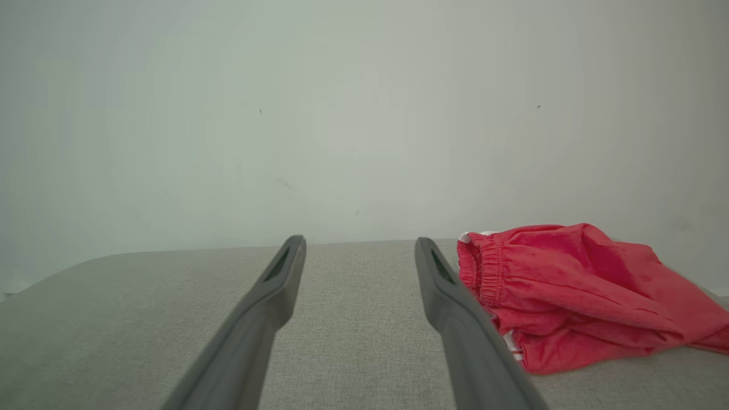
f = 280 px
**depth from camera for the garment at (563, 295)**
I'd say 20.9 cm.

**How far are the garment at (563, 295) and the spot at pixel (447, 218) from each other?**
Around 40.5 cm.

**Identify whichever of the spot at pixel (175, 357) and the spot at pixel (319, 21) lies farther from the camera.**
The more distant is the spot at pixel (319, 21).

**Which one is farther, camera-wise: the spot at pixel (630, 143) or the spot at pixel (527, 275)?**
The spot at pixel (630, 143), it's more distant.

